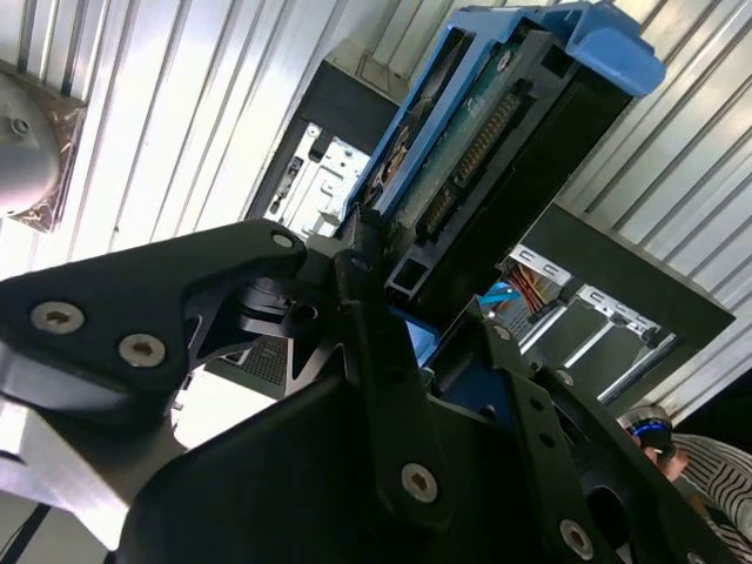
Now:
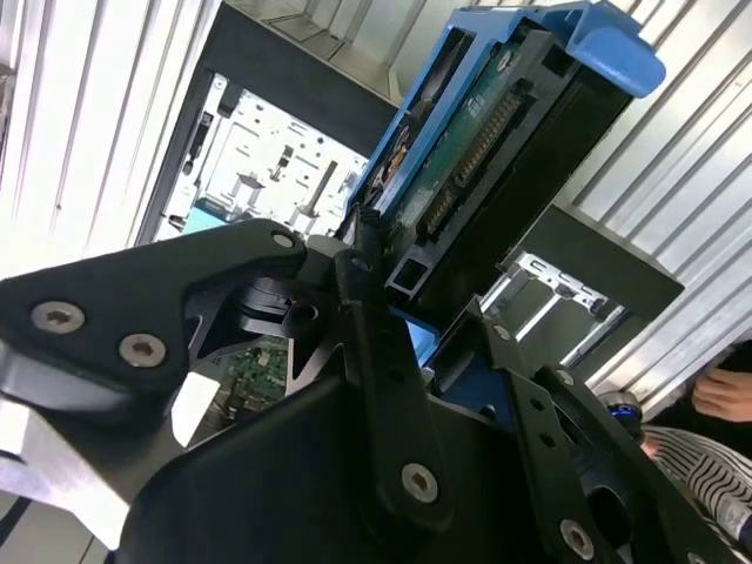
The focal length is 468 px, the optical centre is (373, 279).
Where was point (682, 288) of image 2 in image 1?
[732, 318]
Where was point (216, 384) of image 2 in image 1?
hidden
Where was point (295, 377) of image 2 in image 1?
on the gripper
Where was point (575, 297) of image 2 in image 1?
[628, 325]
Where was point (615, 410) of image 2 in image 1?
[646, 424]
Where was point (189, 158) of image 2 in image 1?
[277, 198]
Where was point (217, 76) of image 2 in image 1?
[311, 125]
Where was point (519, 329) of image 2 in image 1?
[572, 354]
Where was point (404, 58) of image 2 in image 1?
hidden
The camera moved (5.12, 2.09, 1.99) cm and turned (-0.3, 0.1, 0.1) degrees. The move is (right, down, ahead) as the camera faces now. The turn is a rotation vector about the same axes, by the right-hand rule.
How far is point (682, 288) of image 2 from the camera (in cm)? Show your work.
Match in image 1: (732, 318)
Lens distortion: small
Corrected for the turn = (732, 318) rotated by (0.3, -0.1, -0.1) degrees = (731, 315)
Parallax in x = 731 − 682 = 49 px
Pixels from centre = 731 − 373 = 358 px
Depth = (focal length × move right − pixels from centre × move ahead) ÷ parallax = (468 × 5.12 − 358 × 1.99) ÷ 49 = (2396.16 − 712.42) ÷ 49 = 1683.74 ÷ 49 = 34.4 cm
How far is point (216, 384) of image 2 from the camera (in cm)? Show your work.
Match in image 1: hidden, so can't triangulate
Depth by eye ≈ 41.3 cm
